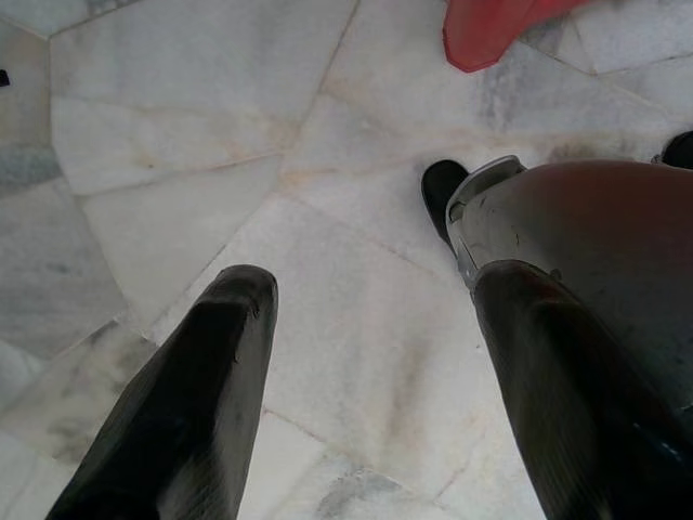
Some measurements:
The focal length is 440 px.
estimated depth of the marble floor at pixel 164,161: 64 centimetres.
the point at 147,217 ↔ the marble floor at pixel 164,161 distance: 9 centimetres.
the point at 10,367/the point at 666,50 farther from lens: The point at 10,367.
